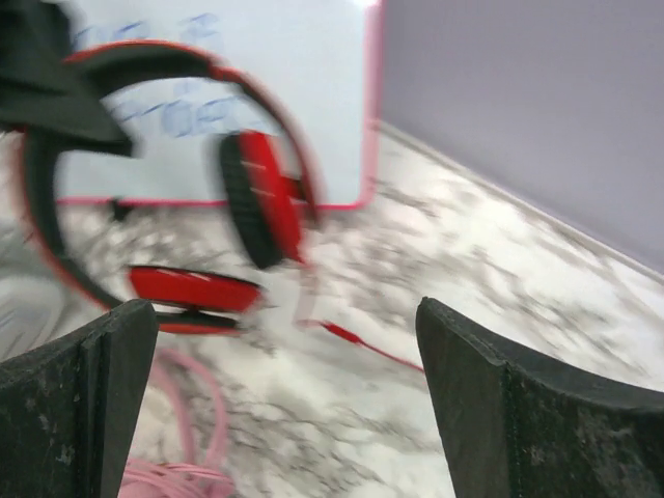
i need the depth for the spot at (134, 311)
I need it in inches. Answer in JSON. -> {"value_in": 5.0}
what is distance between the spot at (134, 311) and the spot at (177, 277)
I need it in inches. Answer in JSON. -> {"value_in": 4.6}
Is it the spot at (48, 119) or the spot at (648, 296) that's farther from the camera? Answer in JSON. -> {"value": "spot at (648, 296)"}
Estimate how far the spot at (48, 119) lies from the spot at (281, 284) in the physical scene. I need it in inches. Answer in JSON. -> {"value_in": 11.9}
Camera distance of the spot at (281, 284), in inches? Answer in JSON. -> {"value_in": 20.0}
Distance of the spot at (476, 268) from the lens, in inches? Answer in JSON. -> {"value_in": 20.3}
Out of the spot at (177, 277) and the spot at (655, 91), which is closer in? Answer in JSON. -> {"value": "spot at (177, 277)"}
